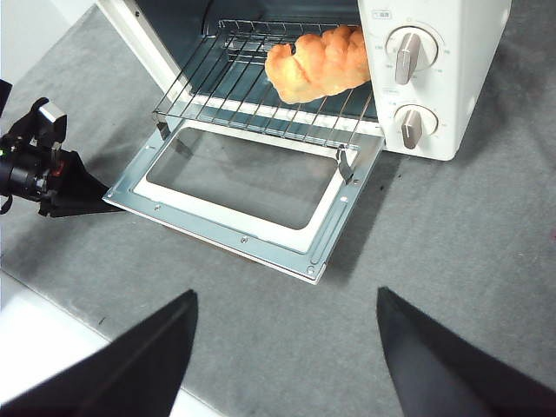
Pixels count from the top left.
- If the knob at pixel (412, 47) were slid sideways to the nearer side edge of the photo, which edge would it reach, left or right?
- right
- To move the knob farther from the frame's centre, would a left or right pan of the camera help?
- left
